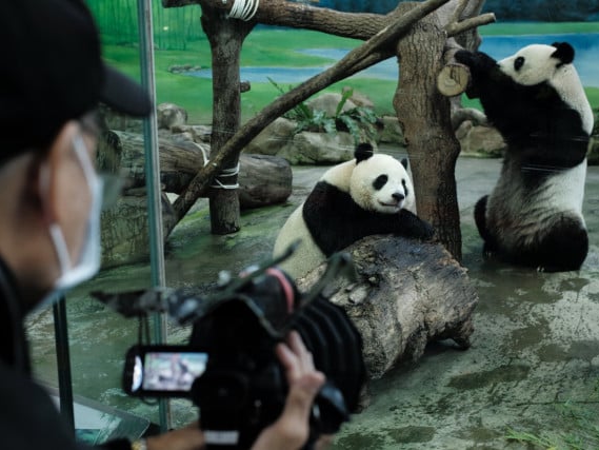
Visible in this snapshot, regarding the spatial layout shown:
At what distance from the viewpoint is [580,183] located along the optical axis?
3.50 m

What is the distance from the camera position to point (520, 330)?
3531 mm

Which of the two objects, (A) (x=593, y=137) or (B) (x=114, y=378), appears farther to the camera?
(A) (x=593, y=137)

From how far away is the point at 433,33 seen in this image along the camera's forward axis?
3.18 metres

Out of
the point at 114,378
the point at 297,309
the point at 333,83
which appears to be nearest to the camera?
the point at 297,309

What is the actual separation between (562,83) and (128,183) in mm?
2172

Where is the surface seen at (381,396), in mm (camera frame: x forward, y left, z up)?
(3196, -367, -767)

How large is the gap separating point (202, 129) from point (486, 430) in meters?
1.79

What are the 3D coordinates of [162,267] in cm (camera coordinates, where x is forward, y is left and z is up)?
(262, 50, -15)

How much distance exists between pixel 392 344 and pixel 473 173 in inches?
36.9

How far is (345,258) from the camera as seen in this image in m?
0.89

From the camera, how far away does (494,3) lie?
3.19m

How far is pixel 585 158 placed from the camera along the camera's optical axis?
3425mm

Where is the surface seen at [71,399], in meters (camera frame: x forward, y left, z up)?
(2.10, 0.67, -0.51)

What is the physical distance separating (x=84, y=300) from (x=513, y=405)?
73.9 inches

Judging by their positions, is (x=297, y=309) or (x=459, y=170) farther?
(x=459, y=170)

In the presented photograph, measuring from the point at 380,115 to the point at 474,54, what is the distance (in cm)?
51

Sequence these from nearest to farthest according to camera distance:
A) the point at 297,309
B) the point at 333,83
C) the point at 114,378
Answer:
the point at 297,309 → the point at 114,378 → the point at 333,83

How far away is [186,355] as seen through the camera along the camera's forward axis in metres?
0.90

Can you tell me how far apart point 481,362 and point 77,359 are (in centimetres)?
191

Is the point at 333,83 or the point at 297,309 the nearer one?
the point at 297,309

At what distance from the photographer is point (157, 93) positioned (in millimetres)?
3133

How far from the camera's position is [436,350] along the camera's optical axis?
355 centimetres
